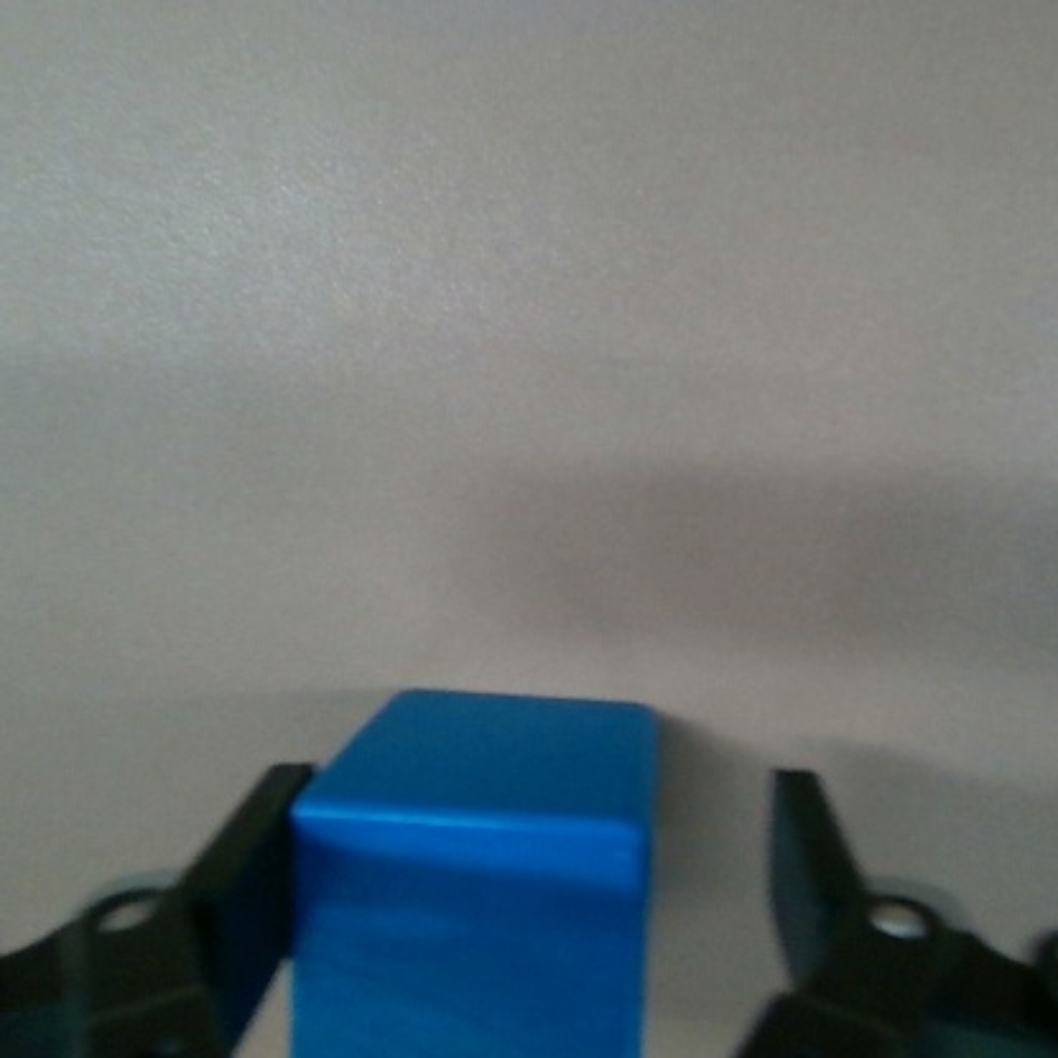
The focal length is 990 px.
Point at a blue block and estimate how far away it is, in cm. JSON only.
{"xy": [472, 842], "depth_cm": 13.0}
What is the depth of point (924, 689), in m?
0.170
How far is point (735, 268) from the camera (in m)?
0.167
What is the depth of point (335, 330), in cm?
17.1
